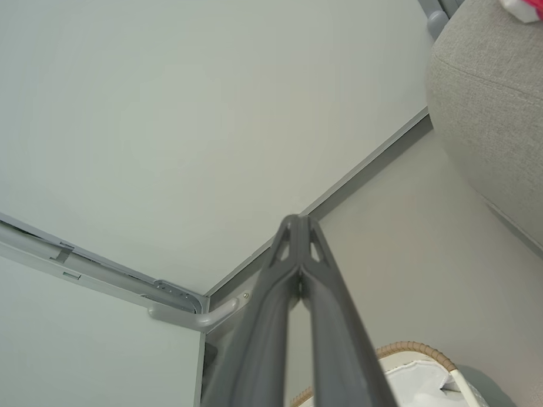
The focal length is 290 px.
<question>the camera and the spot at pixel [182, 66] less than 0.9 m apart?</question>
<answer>Yes.</answer>
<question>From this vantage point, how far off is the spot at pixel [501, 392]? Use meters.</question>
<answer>0.355</answer>
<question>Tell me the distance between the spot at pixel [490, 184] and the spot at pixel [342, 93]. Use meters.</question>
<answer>0.373</answer>
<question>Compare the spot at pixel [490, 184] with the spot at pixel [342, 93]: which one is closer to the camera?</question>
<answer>spot at pixel [490, 184]</answer>
